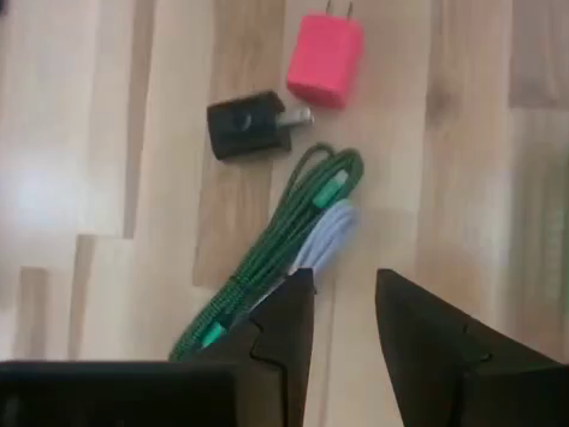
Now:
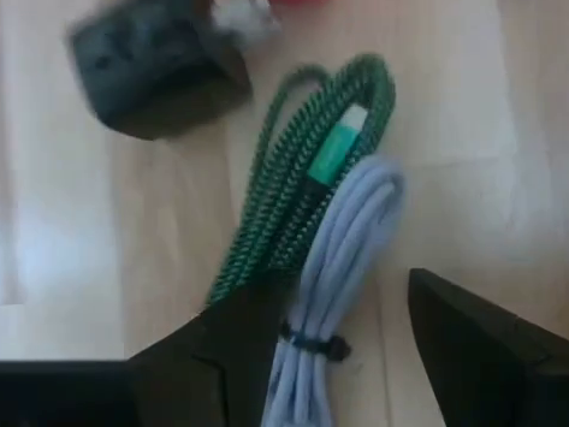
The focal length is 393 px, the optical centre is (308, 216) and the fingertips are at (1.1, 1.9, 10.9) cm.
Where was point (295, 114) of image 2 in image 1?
[311, 168]
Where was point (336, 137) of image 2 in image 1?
[329, 186]
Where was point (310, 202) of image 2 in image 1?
[311, 214]
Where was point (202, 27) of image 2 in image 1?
[276, 123]
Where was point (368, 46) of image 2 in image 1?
[356, 139]
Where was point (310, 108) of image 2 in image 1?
[319, 169]
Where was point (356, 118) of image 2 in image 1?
[342, 177]
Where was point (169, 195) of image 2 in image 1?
[234, 195]
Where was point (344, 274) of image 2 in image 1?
[319, 255]
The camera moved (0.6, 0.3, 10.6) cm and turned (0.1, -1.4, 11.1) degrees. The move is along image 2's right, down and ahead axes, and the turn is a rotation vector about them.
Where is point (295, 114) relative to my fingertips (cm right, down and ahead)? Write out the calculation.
Match in image 1: (311, 168)
Lens distortion: small
With the camera's turn undone = (311, 168) rotated by (-0.1, 1.4, -11.1) degrees = (311, 168)
Parallax in y = 168 - 114 = 54 px
Pixels from centre = 168 - 216 = -48 px
Depth = (focal length * move down - pixels from centre * move ahead) / parallax = (393 * 0.3 - (-48) * 10.6) / 54 = (117.9 - (-508.8)) / 54 = 626.7 / 54 = 11.6 cm
Right of the camera = (x - centre x) * depth / focal length = (295 - 308) * 11.6 / 393 = -0.4 cm
Down from the camera = (y - centre y) * depth / focal length = (114 - 216) * 11.6 / 393 = -3.0 cm
From the fingertips = (right, down, depth) - fingertips = (-0.4, -3.0, 11.6) - (1.1, 1.9, 10.9) = (-1.5, -4.9, 0.7) cm
Between the fingers? no
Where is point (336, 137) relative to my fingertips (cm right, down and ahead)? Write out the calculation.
Match in image 1: (329, 186)
Lens distortion: small
With the camera's turn undone = (329, 186) rotated by (-0.1, 1.4, -11.1) degrees = (332, 182)
Parallax in y = 182 - 137 = 45 px
Pixels from centre = 182 - 216 = -34 px
Depth = (focal length * move down - pixels from centre * move ahead) / parallax = (393 * 0.3 - (-34) * 10.6) / 45 = (117.9 - (-360.4)) / 45 = 478.3 / 45 = 10.6 cm
Right of the camera = (x - centre x) * depth / focal length = (336 - 308) * 10.6 / 393 = 0.8 cm
Down from the camera = (y - centre y) * depth / focal length = (137 - 216) * 10.6 / 393 = -2.1 cm
From the fingertips = (right, down, depth) - fingertips = (0.8, -2.1, 10.6) - (1.1, 1.9, 10.9) = (-0.3, -4.0, -0.3) cm
Between the fingers? no
